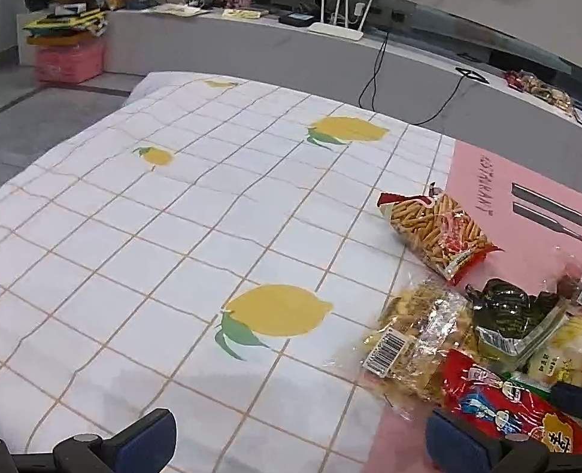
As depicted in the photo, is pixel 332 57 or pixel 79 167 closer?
pixel 79 167

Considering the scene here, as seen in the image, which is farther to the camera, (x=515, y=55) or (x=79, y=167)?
(x=515, y=55)

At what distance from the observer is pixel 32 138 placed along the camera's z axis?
4.314 ft

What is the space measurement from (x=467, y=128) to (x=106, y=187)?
1367 mm

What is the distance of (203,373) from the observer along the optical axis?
0.795 ft

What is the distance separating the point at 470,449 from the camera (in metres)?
0.102

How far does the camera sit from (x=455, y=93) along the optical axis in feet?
4.601

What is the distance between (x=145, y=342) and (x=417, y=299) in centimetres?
17.1

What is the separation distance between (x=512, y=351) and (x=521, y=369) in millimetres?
19

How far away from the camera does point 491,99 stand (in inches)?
53.79

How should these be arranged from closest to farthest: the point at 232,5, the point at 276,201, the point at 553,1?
the point at 276,201, the point at 553,1, the point at 232,5

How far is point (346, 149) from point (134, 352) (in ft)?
1.090

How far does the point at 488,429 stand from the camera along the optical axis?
0.622 ft

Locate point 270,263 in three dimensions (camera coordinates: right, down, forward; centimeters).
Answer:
(-1.5, 1.9, 32.5)

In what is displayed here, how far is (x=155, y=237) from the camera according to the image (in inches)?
13.03

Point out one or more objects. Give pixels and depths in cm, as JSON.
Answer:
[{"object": "lemon-print cloth", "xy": [154, 267], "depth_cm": 30.5}]

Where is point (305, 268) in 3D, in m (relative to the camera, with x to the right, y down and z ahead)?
(0.010, 0.023, 0.325)

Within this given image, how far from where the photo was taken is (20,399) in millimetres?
207
